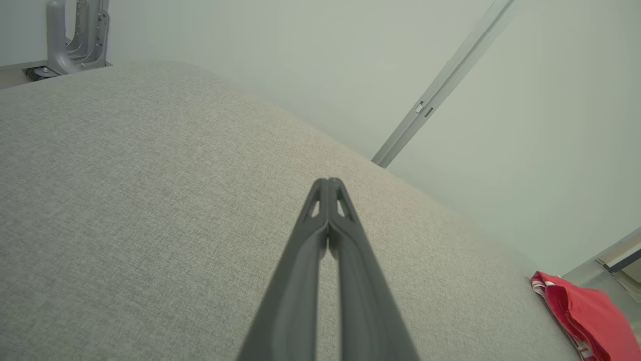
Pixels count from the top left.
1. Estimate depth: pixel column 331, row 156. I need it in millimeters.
438
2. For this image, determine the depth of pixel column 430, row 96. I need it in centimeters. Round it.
75
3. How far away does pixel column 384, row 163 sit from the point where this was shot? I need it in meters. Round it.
0.88
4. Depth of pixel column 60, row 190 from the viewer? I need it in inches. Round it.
7
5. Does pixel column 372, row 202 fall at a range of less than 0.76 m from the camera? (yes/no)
yes
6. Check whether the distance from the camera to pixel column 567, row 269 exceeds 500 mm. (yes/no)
yes
